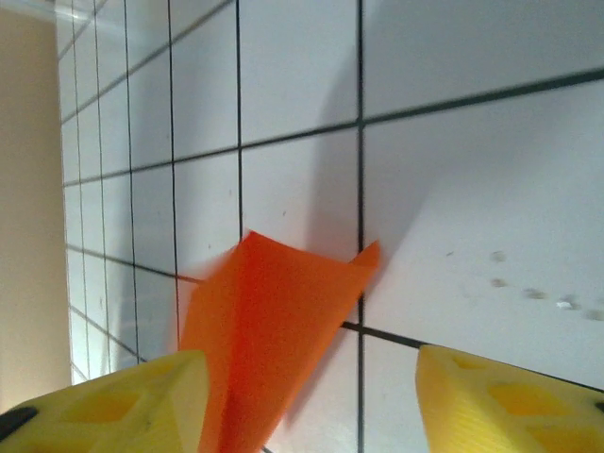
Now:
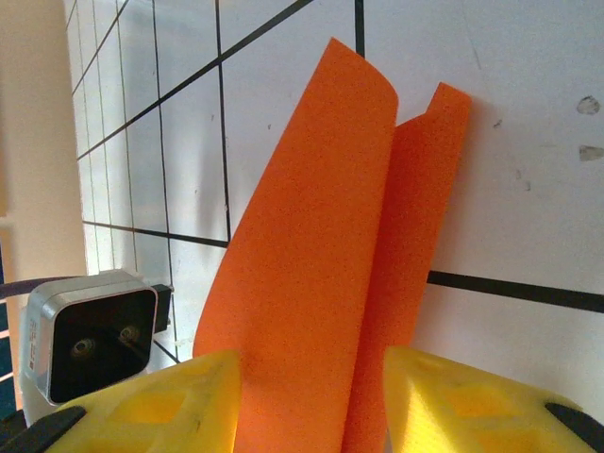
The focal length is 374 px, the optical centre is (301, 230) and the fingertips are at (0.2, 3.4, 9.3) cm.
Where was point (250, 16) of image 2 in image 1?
[271, 123]
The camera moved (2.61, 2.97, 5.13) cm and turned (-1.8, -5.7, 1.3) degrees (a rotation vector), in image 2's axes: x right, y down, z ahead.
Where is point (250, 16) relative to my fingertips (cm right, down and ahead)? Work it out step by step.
In image 1: (271, 123)
Lens distortion: small
With the camera's turn undone = (271, 123) rotated by (1.8, 5.7, -1.3) degrees = (306, 111)
Parallax in y = 111 − 16 = 95 px
Pixels from centre = 111 − 230 = -119 px
Depth = (focal length × move down − pixels from centre × move ahead) ÷ parallax = (374 × 2.97 − (-119) × 5.13) ÷ 95 = (1110.78 − (-610.47)) ÷ 95 = 1721.25 ÷ 95 = 18.1 cm
Right of the camera = (x − centre x) × depth ÷ focal length = (250 − 301) × 18.1 ÷ 374 = -2.5 cm
Down from the camera = (y − centre y) × depth ÷ focal length = (16 − 230) × 18.1 ÷ 374 = -10.4 cm
From the fingertips = (right, down, depth) − fingertips = (-2.5, -10.4, 18.1) − (0.2, 3.4, 9.3) = (-2.7, -13.8, 8.8) cm
If I closed now, would that point be between the fingertips? no
